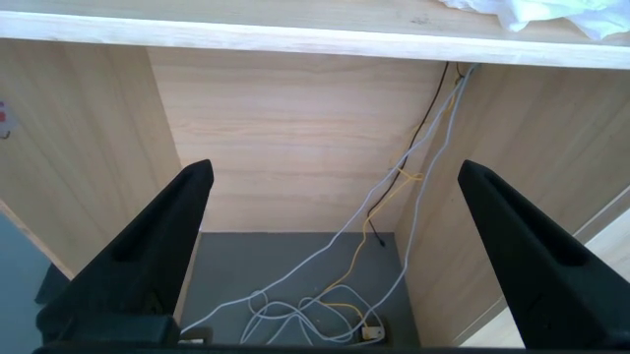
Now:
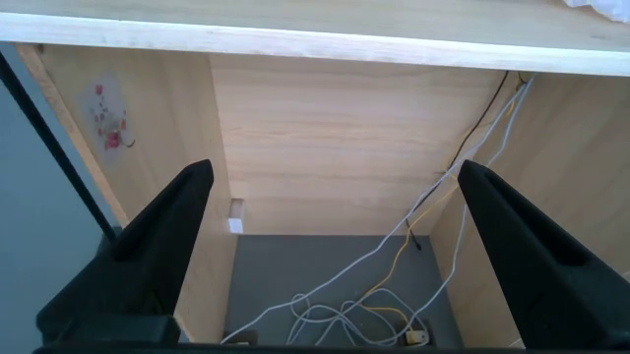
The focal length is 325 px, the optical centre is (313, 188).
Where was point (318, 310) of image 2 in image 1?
[275, 306]
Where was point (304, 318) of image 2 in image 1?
[261, 314]
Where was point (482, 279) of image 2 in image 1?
[434, 275]
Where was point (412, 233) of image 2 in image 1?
[375, 230]
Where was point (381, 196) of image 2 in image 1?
[339, 192]
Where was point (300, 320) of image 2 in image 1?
[256, 316]
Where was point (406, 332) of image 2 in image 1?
[361, 328]
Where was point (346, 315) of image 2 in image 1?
[302, 311]
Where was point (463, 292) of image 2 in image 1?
[419, 288]
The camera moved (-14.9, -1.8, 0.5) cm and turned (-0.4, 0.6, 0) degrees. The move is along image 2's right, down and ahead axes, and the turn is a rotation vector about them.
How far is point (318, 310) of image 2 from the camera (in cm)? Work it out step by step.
In image 1: (275, 306)
Lens distortion: small
Corrected for the turn = (275, 306) rotated by (0.4, -0.6, 0) degrees = (272, 304)
Disparity in x = 272 − 318 = -46 px
Pixels from centre = 272 − 313 = -41 px
Depth = (focal length × move right − pixels from centre × move ahead) ÷ disparity = (325 × (-14.9) − (-41) × 0.5) ÷ (-46) = (-4842.5 − (-20.5)) ÷ (-46) = -4822 ÷ (-46) = 104.8 cm
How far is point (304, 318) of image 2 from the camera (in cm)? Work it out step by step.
In image 1: (261, 314)
Lens distortion: small
Corrected for the turn = (261, 314) rotated by (0.4, -0.6, 0) degrees = (258, 312)
Disparity in x = 258 − 304 = -46 px
Pixels from centre = 258 − 313 = -55 px
Depth = (focal length × move right − pixels from centre × move ahead) ÷ disparity = (325 × (-14.9) − (-55) × 0.5) ÷ (-46) = (-4842.5 − (-27.5)) ÷ (-46) = -4815 ÷ (-46) = 104.7 cm
